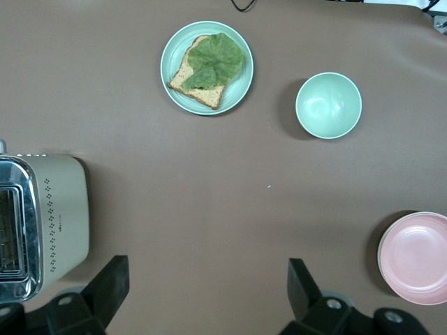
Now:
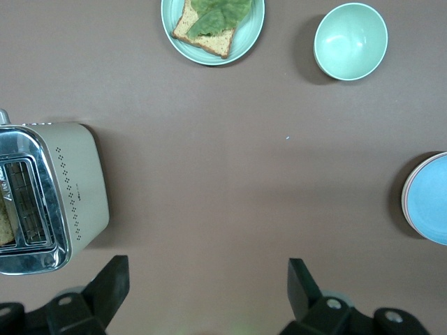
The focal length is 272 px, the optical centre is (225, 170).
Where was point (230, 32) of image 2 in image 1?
[221, 87]
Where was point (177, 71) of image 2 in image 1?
[170, 117]
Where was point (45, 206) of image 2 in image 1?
[24, 235]
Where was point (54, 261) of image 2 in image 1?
[25, 291]
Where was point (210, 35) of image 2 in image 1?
[202, 88]
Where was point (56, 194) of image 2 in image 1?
[37, 224]
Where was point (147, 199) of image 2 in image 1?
[128, 235]
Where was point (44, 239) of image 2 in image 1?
[17, 268]
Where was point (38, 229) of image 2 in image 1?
[14, 257]
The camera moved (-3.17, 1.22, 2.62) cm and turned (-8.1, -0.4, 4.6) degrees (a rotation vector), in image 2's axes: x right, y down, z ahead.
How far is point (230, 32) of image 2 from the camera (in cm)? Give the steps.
Match in image 1: (221, 87)
Lens distortion: small
Without the rotation = (221, 87) rotated by (8.1, 0.4, -4.6) degrees = (214, 43)
Disparity in x = 214 - 230 = -16 px
Pixels from centre = 214 - 225 = -11 px
Depth = (focal length * move right - pixels from centre * move ahead) / disparity = (272 * (-3.17) - (-11) * 2.62) / (-16) = (-862.24 - (-28.82)) / (-16) = -833.42 / (-16) = 52.1 cm
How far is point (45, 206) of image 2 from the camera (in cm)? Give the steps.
Match in image 1: (24, 235)
Lens distortion: small
Without the rotation = (24, 235) rotated by (8.1, 0.4, -4.6) degrees = (36, 210)
Disparity in x = 36 - 45 = -9 px, too small to triangulate
Estimated depth ≈ 43.6 cm
